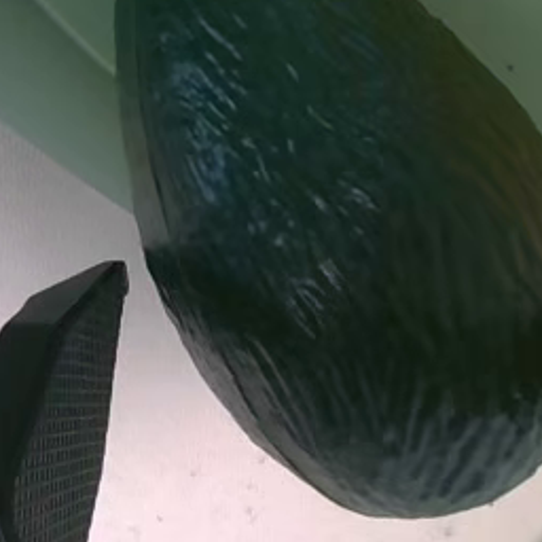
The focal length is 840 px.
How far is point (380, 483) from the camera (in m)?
0.11
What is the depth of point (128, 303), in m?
0.16
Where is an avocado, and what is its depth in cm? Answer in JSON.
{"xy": [360, 219], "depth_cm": 10.1}
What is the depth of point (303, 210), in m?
0.10
